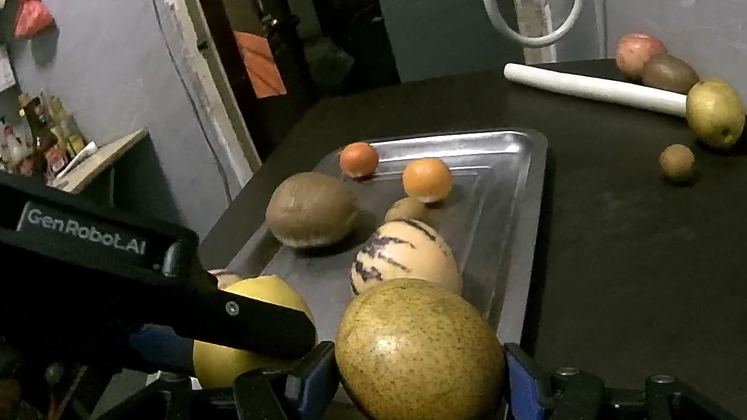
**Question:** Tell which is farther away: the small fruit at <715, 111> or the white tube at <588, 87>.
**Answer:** the white tube

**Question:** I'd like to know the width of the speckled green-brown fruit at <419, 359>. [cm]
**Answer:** approx. 5.3cm

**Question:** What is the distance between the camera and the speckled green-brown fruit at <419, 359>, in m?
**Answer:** approx. 0.115m

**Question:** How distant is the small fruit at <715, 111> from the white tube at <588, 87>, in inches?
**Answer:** approx. 5.9in

